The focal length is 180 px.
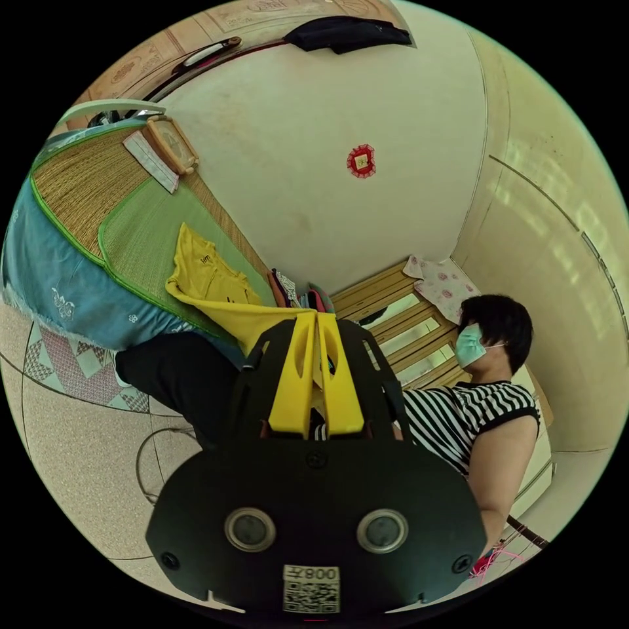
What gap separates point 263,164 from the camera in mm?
1033

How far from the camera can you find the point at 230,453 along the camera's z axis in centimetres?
4.7

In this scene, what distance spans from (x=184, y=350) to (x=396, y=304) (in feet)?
8.266

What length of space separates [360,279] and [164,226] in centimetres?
256.2

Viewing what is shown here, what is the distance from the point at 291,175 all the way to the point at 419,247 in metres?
2.290

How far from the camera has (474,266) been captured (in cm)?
263.0

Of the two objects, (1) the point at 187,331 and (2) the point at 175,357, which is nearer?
(2) the point at 175,357

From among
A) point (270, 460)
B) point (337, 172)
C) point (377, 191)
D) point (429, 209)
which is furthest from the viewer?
point (429, 209)

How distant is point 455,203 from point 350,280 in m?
2.044

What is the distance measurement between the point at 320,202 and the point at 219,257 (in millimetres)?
1096

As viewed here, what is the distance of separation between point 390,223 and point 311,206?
1.055 m

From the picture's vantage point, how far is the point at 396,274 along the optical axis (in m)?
2.579

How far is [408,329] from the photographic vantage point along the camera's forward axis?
2.250m

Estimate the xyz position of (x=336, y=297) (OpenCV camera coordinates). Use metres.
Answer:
(0.302, -0.309, 2.702)

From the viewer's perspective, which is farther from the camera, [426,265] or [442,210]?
[426,265]

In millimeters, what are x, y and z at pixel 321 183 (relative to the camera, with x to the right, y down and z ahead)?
(45, -1146, 1321)

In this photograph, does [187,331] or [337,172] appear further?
[337,172]

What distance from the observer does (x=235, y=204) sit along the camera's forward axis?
3.993 ft

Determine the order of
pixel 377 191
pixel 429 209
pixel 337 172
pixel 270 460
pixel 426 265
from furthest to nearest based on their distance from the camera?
pixel 426 265 > pixel 429 209 > pixel 377 191 > pixel 337 172 > pixel 270 460

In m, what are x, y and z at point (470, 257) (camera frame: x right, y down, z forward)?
(2.912, -1.157, 2.618)

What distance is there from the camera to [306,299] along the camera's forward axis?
7.270 ft

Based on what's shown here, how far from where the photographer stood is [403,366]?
207.9cm

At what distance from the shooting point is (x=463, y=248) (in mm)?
2719
